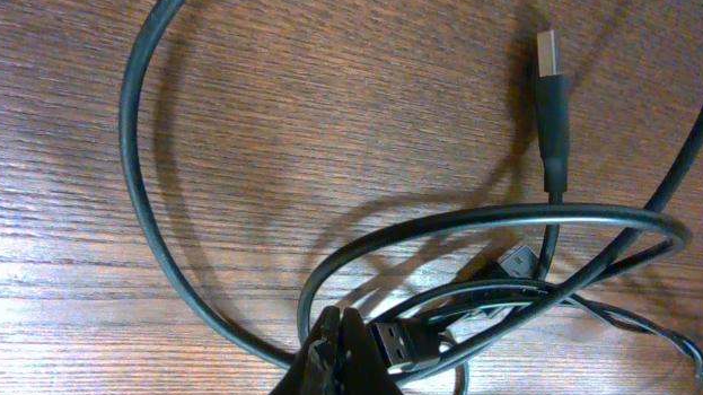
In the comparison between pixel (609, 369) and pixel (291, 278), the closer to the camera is pixel (291, 278).
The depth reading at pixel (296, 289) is 0.124 meters.
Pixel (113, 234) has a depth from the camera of 0.104 meters.
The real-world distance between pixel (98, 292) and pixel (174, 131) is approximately 0.055 meters.
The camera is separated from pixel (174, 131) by 0.099 meters.
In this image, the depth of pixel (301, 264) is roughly 0.122 meters.
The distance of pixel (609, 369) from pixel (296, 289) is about 0.171 meters.
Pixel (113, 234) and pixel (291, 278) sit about 0.054 meters from each other.
